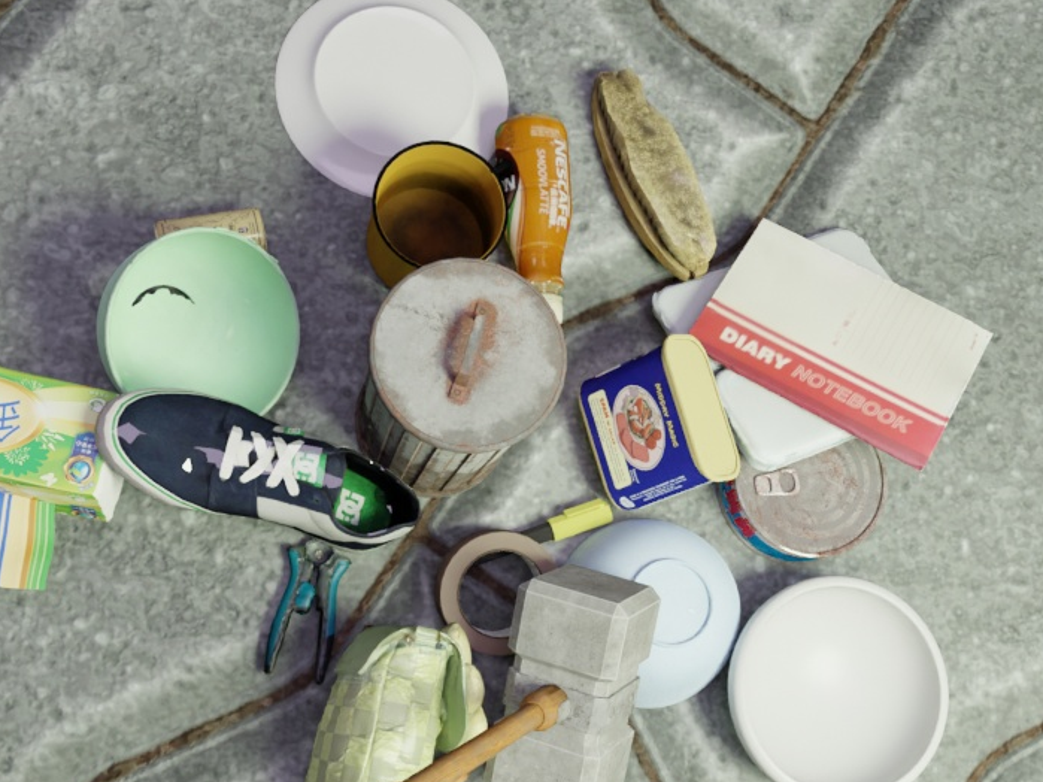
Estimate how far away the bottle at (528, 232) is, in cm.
108.8
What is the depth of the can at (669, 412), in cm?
105.8
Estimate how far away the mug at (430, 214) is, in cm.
105.4
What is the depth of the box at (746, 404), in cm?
110.5
